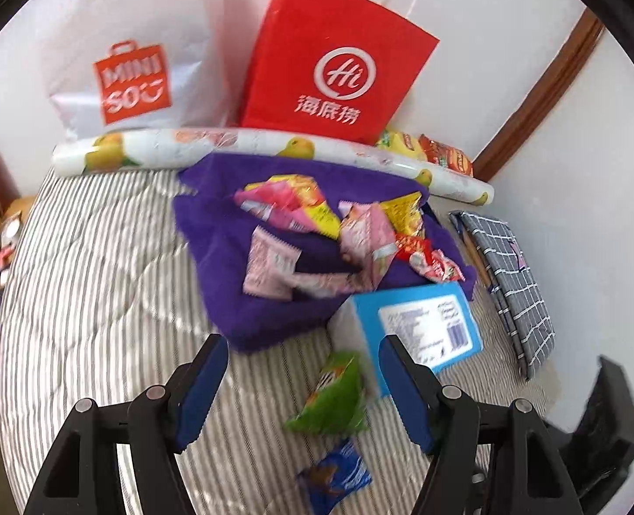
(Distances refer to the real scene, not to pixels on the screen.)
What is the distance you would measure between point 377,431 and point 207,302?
0.194m

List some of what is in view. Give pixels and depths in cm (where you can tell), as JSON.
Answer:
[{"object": "grey checked cloth", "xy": [509, 272]}, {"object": "green packet", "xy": [334, 394], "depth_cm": 17.3}, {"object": "blue box", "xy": [422, 324], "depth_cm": 22.7}, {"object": "purple towel", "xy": [230, 307], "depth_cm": 19.2}, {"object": "red paper bag", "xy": [334, 62], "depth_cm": 28.3}, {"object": "blue packet", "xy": [334, 482], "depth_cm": 15.9}]

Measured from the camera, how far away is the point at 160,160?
267 mm

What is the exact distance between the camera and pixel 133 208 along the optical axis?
0.247 metres

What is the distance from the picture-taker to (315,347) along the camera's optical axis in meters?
0.243

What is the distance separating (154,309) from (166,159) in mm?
181

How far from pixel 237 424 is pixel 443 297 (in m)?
0.231

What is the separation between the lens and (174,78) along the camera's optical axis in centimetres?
21.8

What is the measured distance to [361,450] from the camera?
196 mm

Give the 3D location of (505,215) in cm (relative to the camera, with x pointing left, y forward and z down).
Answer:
(-56.2, 65.1, -13.1)

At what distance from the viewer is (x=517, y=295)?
405 millimetres

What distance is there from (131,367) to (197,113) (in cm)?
29.1

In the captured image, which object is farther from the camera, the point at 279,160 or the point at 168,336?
the point at 279,160

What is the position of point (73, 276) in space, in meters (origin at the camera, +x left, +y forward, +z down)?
(0.236, 0.180, 0.015)

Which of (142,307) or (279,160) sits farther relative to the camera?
(279,160)

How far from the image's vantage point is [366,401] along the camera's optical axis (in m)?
0.194

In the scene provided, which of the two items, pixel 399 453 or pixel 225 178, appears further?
pixel 225 178

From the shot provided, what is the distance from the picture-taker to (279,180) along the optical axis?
255 millimetres
